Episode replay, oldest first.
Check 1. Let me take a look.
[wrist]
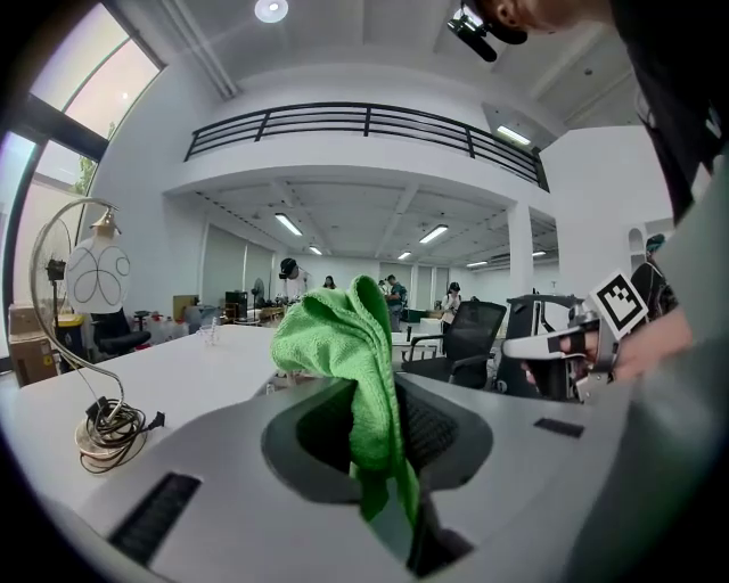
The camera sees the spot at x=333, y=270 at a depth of 6.24 m.
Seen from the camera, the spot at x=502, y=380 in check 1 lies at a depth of 1.47 m.
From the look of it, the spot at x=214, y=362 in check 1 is 0.47 m from the camera.
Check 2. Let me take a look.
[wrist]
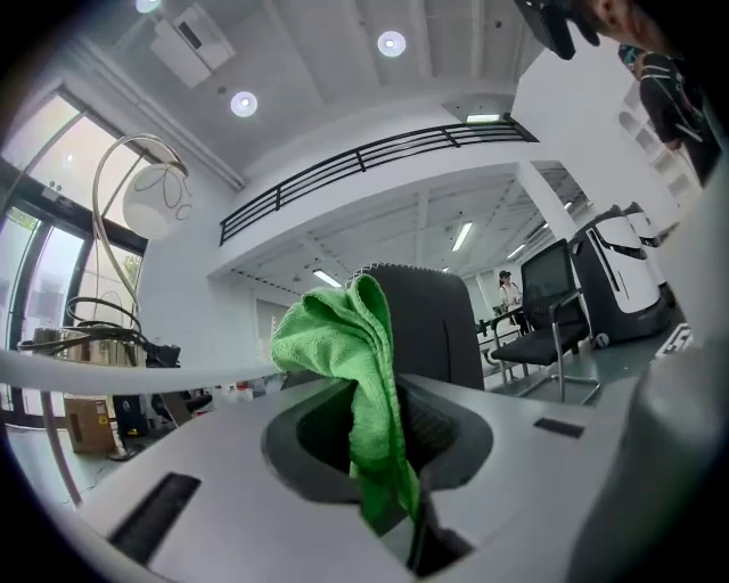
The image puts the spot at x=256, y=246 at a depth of 2.27 m.
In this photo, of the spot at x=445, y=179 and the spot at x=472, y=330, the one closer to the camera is the spot at x=472, y=330.
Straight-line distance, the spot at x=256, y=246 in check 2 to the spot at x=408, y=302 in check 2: 2.76 m.
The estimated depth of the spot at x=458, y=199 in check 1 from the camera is 2.56 m.
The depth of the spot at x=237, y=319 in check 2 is 2.98 m.
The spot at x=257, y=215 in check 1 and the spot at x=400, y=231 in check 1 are 3.40 m apart.
